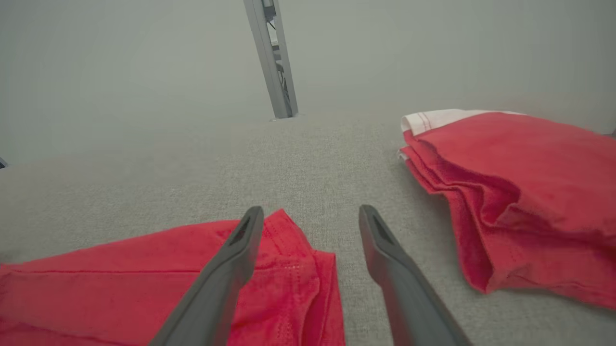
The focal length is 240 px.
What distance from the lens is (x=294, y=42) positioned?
561mm

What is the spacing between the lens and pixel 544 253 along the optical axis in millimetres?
117

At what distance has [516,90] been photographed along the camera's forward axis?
0.580 m

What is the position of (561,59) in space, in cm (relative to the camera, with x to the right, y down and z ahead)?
(60.5, -31.3, 52.5)

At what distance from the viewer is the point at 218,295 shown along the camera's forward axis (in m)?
0.066

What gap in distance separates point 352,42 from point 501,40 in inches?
13.24

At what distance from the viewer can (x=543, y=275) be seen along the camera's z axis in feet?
0.381

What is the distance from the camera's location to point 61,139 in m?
0.735

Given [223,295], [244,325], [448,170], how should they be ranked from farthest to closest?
[448,170] → [244,325] → [223,295]

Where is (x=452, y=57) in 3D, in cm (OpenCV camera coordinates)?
(34.5, -31.8, 55.1)

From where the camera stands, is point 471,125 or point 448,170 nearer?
point 448,170

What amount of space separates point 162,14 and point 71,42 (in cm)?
26.1

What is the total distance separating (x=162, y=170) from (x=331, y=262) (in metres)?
0.248

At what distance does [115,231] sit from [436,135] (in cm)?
28.7

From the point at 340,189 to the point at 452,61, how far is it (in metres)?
0.564

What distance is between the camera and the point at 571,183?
0.119 m

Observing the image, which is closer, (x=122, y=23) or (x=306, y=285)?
(x=306, y=285)

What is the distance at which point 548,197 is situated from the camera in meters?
0.114

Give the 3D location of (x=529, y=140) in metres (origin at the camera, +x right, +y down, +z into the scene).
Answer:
(0.159, -0.037, 0.164)

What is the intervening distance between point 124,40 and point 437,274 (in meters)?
0.782

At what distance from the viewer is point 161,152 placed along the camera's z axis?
333mm

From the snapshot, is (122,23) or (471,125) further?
(122,23)

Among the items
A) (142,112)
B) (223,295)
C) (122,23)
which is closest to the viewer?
(223,295)
